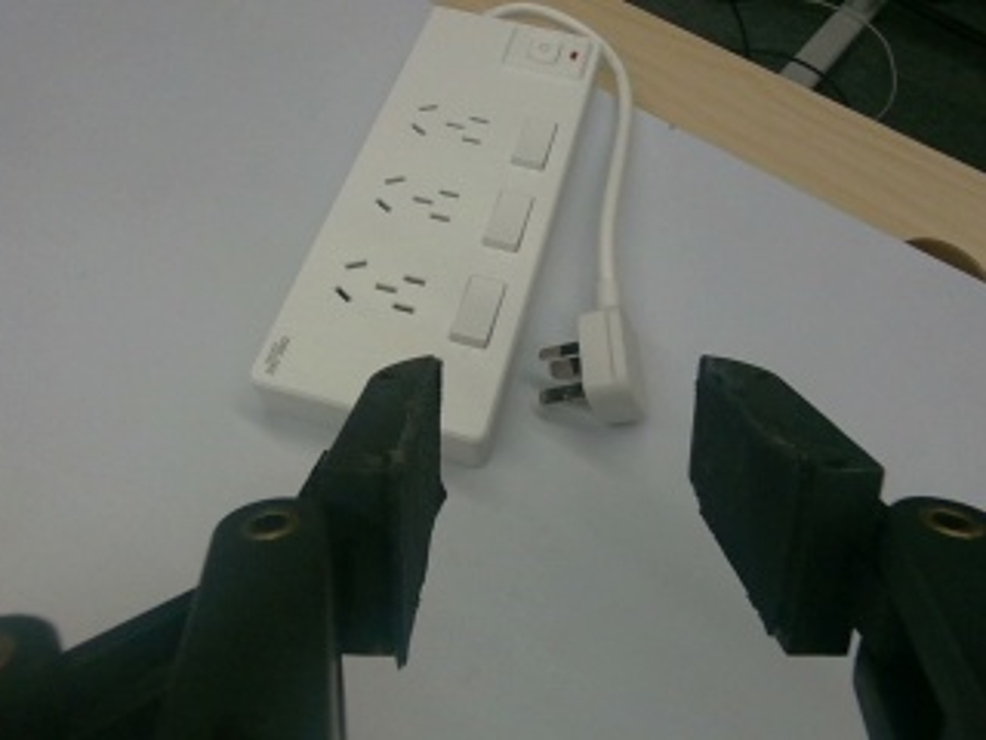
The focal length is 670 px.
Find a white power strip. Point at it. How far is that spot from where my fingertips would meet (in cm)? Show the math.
Where the fingertips would meet: pixel (559, 420), depth ≈ 11.2 cm
White power strip: pixel (420, 269), depth ≈ 25.0 cm
Forward = object depth - fingertip depth = 25.0 - 11.2 = 13.8 cm
Right of the fingertips ≈ -4.1 cm
Down from the fingertips ≈ -4.6 cm
Total distance = √(forward² + right² + down²) = √(13.8² + (-4.1)² + (-4.6)²) = 15.1 cm
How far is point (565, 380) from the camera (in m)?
0.254
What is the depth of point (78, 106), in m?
0.316
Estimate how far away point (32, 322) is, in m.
0.261
